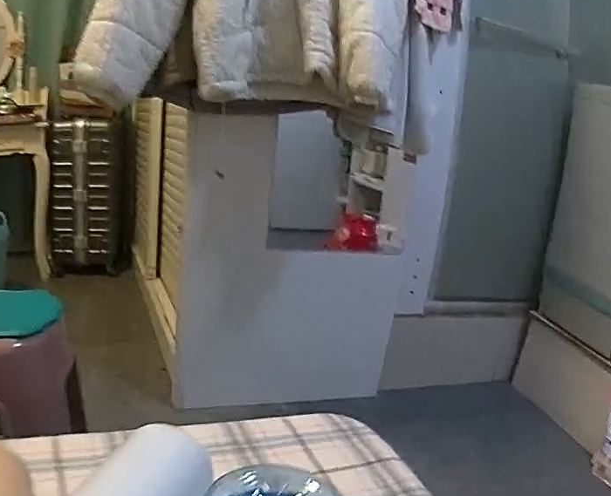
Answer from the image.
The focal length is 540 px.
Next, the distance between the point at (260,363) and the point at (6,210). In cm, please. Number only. 158.4
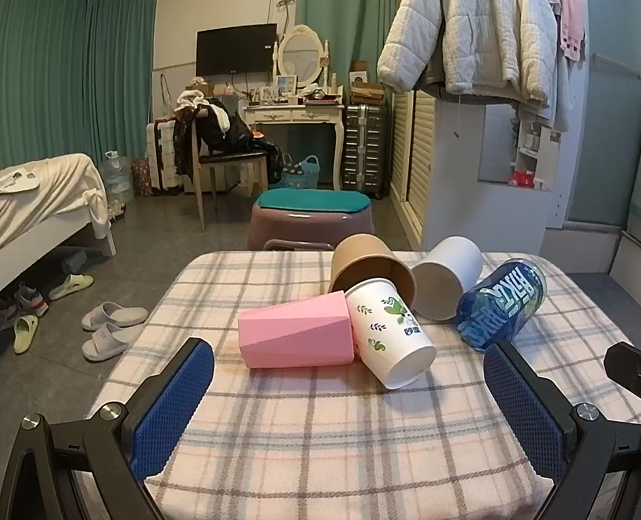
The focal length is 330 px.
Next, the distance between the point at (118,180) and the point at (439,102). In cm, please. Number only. 253.5
